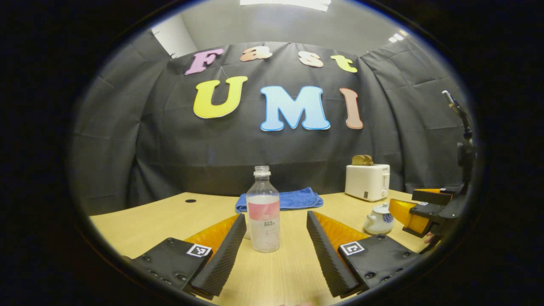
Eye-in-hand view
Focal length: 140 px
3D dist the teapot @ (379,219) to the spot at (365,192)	31 centimeters
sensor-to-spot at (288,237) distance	27 centimeters
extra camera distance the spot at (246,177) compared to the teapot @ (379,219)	47 centimeters
